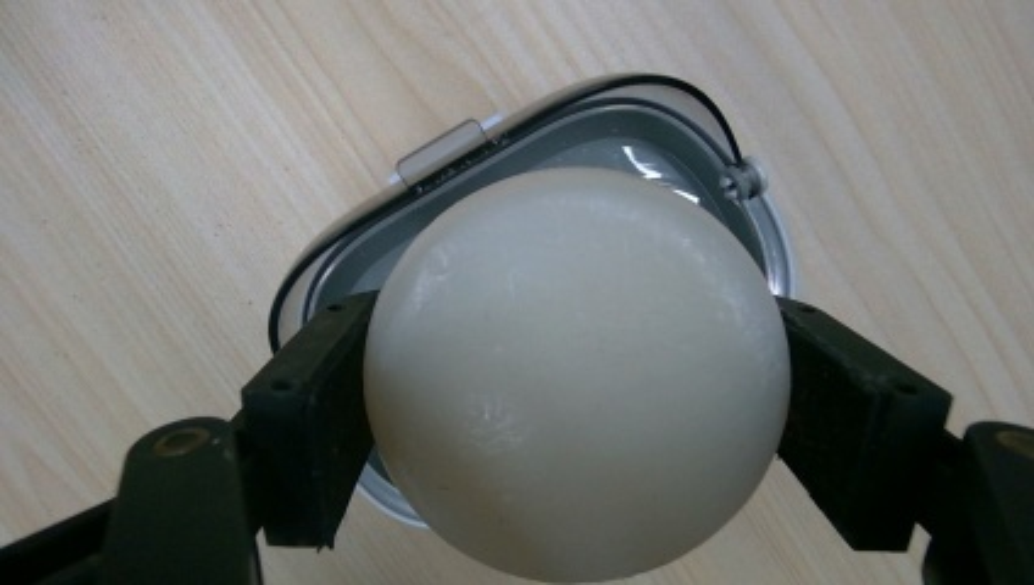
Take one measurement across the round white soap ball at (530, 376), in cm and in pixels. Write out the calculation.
Actual size ≈ 6.3 cm
Edge pixels: (366, 384), (787, 365)
Size in pixels = √((787 - 366)² + (384 - 365)²) = 421 px
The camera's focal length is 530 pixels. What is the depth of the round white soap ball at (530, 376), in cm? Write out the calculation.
Distance from the camera = focal length · actual size / size in pixels = 530 · 6.3 / 421 = 7.9 cm
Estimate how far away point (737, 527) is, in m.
0.190
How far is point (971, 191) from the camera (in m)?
0.178
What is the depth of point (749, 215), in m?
0.128
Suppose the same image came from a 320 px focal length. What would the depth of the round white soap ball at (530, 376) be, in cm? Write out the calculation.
Distance from the camera = focal length · actual size / size in pixels = 320 · 6.3 / 421 = 4.8 cm
